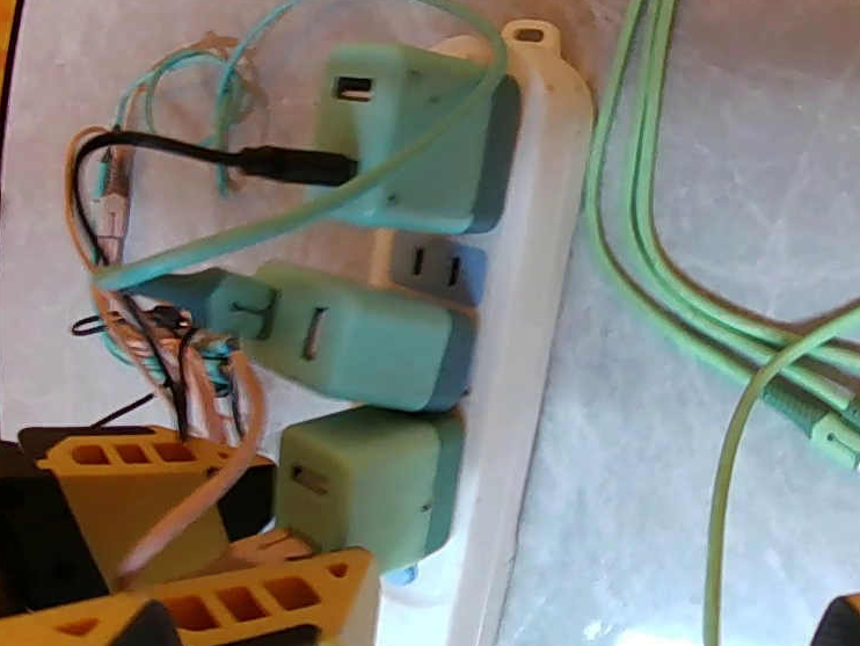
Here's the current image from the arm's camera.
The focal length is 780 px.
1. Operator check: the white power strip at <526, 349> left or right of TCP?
right
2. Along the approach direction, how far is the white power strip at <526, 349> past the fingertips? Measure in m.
0.108
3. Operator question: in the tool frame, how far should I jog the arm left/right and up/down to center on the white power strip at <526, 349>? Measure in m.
0.012 right; 0.033 down
